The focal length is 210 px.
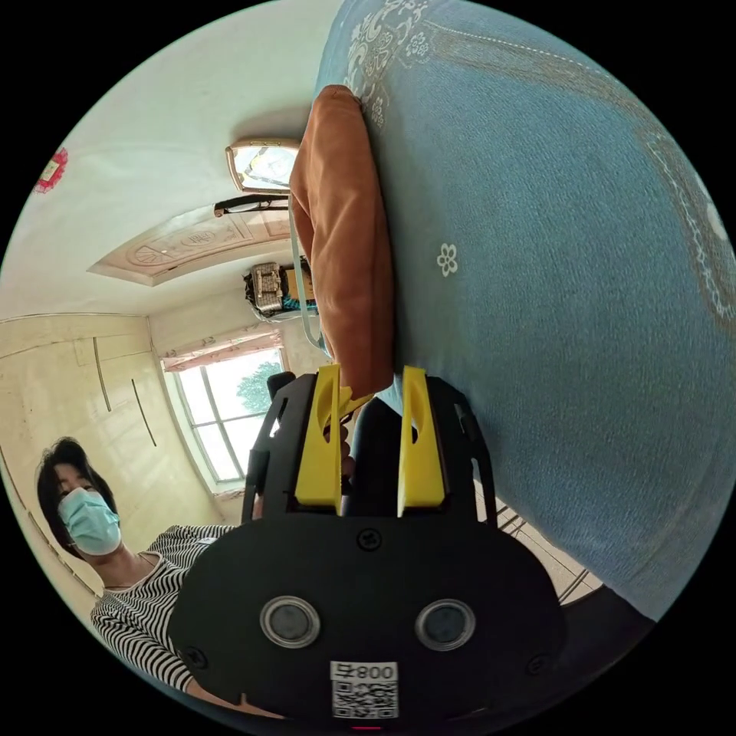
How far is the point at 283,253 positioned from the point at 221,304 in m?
1.786

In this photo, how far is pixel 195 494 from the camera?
337.8cm

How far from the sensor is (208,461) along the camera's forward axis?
4089 millimetres

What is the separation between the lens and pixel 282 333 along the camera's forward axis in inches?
149.72

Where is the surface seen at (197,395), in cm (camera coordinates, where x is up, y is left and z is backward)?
(-44.6, 376.9, -372.9)

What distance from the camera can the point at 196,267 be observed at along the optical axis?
2.036 m

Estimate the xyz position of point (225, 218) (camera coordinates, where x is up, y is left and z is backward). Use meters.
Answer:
(1.432, 1.353, -1.387)

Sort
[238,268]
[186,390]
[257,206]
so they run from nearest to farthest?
1. [257,206]
2. [238,268]
3. [186,390]

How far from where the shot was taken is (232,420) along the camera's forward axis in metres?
4.117

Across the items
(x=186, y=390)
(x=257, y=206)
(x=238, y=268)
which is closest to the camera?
(x=257, y=206)

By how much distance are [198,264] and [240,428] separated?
350.6 cm

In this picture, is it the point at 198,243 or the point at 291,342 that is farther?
the point at 291,342

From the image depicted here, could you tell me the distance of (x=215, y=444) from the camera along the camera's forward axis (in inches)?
161.83

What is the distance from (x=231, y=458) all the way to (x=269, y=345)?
3.027 meters

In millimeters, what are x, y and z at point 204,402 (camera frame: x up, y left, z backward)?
(-598, 3639, -3812)

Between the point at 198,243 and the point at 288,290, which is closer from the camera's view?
the point at 198,243

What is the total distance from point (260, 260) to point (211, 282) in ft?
3.409

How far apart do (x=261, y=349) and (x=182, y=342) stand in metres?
1.673

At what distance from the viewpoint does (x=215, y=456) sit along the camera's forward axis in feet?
13.696

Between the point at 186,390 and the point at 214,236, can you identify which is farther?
the point at 186,390

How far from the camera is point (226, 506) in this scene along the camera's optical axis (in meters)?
4.056

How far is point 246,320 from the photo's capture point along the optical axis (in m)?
3.484

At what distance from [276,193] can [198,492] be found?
223.86 inches
